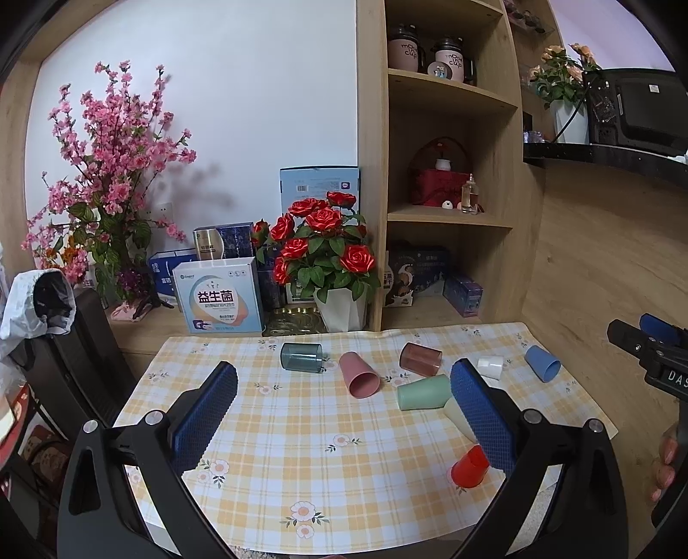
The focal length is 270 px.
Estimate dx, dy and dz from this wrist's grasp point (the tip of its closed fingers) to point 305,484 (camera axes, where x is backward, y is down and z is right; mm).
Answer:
(-223, 302, -61)

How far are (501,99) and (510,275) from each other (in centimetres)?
54.9

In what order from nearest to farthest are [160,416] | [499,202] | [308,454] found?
[160,416]
[308,454]
[499,202]

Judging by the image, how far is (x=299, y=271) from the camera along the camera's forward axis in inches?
24.19

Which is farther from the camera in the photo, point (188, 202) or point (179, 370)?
point (188, 202)

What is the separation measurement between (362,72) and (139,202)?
912 mm

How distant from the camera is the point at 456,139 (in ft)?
2.761

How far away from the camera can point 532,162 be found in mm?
584

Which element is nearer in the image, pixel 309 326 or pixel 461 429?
pixel 461 429

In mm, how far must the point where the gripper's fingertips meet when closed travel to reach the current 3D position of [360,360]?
474

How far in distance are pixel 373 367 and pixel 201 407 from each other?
60.8cm

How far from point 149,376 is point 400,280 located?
2.867 feet

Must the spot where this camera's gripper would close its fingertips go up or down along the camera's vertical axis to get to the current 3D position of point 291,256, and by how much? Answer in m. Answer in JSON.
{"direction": "up", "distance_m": 0.100}

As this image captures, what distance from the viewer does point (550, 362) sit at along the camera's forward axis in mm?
508

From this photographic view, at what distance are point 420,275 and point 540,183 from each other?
1.902 feet

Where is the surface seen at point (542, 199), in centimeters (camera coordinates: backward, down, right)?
(-63.2, -27.3, 63.6)

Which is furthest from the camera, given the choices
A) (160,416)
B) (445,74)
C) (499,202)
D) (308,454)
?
(499,202)

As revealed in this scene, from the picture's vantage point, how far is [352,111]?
823mm

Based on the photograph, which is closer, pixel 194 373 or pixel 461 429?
pixel 461 429

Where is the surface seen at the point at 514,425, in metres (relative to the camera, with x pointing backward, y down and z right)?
(-0.062, 0.045, 0.055)

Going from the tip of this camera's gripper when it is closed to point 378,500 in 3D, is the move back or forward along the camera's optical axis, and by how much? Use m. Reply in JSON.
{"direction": "forward", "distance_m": 0.192}

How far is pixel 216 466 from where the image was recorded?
0.362 metres

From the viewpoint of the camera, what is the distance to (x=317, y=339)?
74.9 centimetres

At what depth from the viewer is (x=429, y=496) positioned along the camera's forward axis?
1.044 feet

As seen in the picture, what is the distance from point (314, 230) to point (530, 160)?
677 millimetres

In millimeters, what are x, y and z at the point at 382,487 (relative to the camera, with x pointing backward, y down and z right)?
(-346, 339, 67)

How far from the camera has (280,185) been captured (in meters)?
0.847
